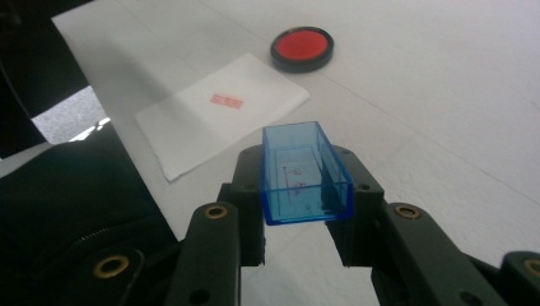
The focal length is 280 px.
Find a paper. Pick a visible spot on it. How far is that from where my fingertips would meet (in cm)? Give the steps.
Where the fingertips would meet: pixel (291, 168), depth ≈ 11.2 cm
Paper: pixel (245, 96), depth ≈ 28.4 cm
Ahead = object depth - fingertip depth = 28.4 - 11.2 = 17.2 cm
Right of the fingertips ≈ -3.4 cm
Down from the fingertips ≈ -6.4 cm
Straight-line distance = √(ahead² + right² + down²) = √(17.2² + (-3.4)² + (-6.4)²) = 18.7 cm
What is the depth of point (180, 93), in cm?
30.2
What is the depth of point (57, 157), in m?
0.281
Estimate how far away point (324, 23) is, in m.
0.340
